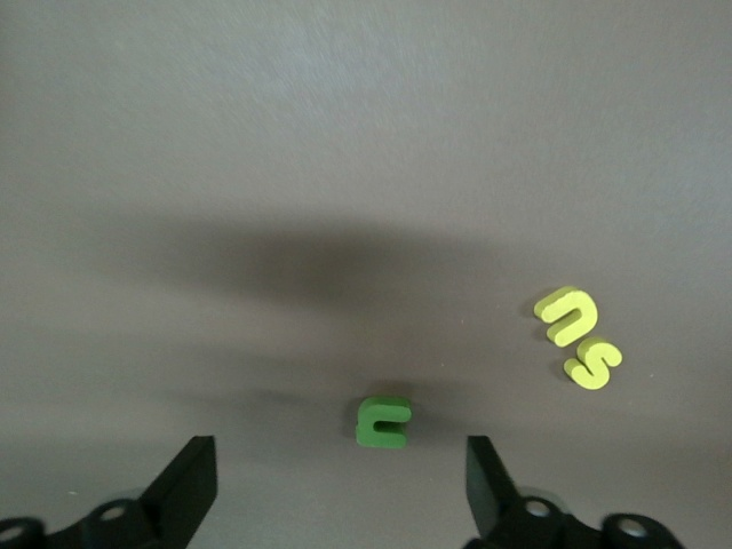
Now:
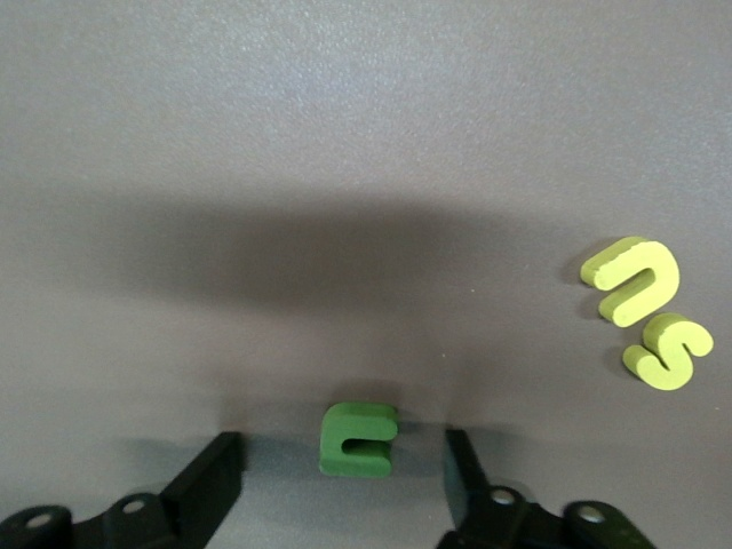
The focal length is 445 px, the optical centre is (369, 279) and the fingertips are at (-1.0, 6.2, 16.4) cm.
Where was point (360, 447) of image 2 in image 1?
[385, 427]
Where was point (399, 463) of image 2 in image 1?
[411, 439]
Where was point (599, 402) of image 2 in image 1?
[548, 397]
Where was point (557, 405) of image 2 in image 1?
[520, 400]
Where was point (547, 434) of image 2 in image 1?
[514, 421]
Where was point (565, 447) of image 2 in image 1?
[526, 431]
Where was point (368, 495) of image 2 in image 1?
[388, 460]
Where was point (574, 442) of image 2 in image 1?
[532, 426]
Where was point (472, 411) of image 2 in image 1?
[463, 405]
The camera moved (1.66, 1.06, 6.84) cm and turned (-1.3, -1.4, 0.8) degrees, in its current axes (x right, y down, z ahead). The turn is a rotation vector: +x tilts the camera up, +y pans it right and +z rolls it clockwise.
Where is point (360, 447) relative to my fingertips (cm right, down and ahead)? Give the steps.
In image 1: (385, 427)
Lens distortion: small
Without the rotation = (385, 427) rotated by (1.3, 1.4, -0.8) degrees = (398, 416)
Parallax in x = 398 - 360 = 38 px
Pixels from centre = 398 - 369 = 29 px
Depth = (focal length * move right - pixels from centre * move ahead) / parallax = (445 * 1.66 - 29 * 6.84) / 38 = (738.7 - 198.36) / 38 = 540.34 / 38 = 14.2 cm
Right of the camera = (x - centre x) * depth / focal length = (360 - 369) * 14.2 / 445 = -0.3 cm
Down from the camera = (y - centre y) * depth / focal length = (447 - 279) * 14.2 / 445 = 5.4 cm
Offset = (right, down, depth) - fingertips = (-0.3, 5.4, 14.2) - (-1.0, 6.2, 16.4) = (0.7, -0.8, -2.2) cm
Is that point where the fingertips would close? maybe
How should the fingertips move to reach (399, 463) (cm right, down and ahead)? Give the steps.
In image 1: (411, 439)
Lens distortion: small
Without the rotation = (411, 439) rotated by (1.3, 1.4, -0.8) degrees = (424, 427)
Parallax in y = 427 - 463 = -36 px
Pixels from centre = 427 - 279 = 148 px
Depth = (focal length * move down - pixels from centre * move ahead) / parallax = (445 * 1.06 - 148 * 6.84) / (-36) = (471.7 - 1012.32) / (-36) = -540.62 / (-36) = 15.0 cm
Right of the camera = (x - centre x) * depth / focal length = (399 - 369) * 15.0 / 445 = 1.0 cm
Down from the camera = (y - centre y) * depth / focal length = (463 - 279) * 15.0 / 445 = 6.2 cm
Offset = (right, down, depth) - fingertips = (1.0, 6.2, 15.0) - (-1.0, 6.2, 16.4) = (2.0, 0.0, -1.4) cm
Is that point where the fingertips would close? maybe
